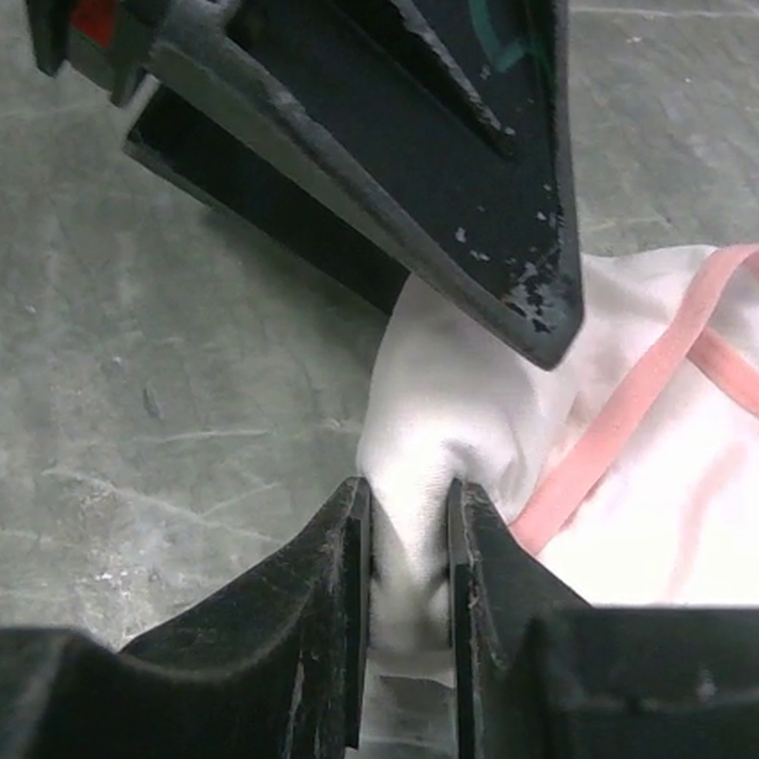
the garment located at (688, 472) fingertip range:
6.2cm.
